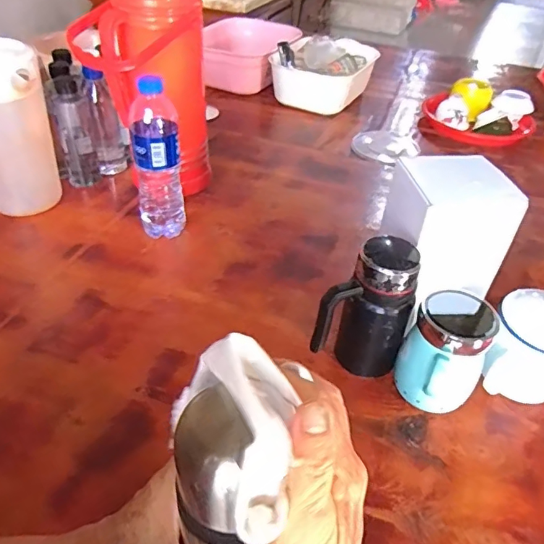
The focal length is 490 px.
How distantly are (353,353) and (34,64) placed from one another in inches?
22.53

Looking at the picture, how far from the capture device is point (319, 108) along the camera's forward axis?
3.883ft

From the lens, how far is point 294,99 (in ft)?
3.906

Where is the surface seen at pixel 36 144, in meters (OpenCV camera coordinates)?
(-0.348, -0.188, 0.718)

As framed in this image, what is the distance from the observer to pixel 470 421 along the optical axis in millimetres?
524

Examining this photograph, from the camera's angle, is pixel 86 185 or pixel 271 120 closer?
pixel 86 185

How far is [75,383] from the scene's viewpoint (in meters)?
0.534

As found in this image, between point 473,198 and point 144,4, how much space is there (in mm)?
513

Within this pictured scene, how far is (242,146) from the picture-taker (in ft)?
3.266

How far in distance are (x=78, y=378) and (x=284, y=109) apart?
88.2 cm

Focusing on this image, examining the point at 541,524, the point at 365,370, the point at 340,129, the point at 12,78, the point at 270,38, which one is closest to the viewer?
the point at 541,524

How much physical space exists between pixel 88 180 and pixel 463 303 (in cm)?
65.4

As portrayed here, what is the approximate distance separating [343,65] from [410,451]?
3.057 feet

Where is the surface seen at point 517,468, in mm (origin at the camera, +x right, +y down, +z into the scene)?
(245, 197, 487)

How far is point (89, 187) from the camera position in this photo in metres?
0.853

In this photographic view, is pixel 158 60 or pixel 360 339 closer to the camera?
pixel 360 339

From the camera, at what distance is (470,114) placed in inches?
44.67

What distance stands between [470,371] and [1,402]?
47.9 centimetres

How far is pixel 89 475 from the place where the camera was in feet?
1.524

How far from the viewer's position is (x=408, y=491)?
0.464 m

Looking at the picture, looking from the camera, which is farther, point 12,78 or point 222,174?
point 222,174

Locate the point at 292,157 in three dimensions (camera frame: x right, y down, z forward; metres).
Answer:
(0.040, -0.231, 0.981)

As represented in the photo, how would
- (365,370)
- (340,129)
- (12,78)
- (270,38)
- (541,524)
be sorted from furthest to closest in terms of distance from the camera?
(270,38)
(340,129)
(12,78)
(365,370)
(541,524)
